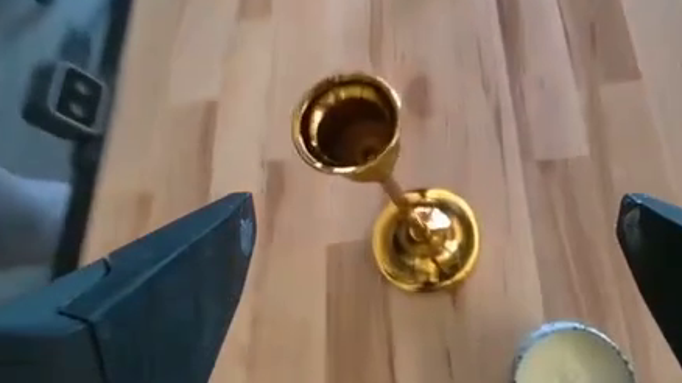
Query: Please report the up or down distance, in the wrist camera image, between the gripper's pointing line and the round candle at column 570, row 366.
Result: Down by 14.7 cm
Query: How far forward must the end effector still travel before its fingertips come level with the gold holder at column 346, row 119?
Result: 5.5 cm
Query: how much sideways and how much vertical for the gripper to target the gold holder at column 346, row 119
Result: Left by 2.7 cm; up by 0.1 cm
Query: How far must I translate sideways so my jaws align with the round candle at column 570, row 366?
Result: Right by 7.6 cm
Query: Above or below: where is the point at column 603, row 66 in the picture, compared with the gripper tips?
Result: Above
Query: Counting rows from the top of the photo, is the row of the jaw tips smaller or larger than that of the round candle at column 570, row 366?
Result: Smaller
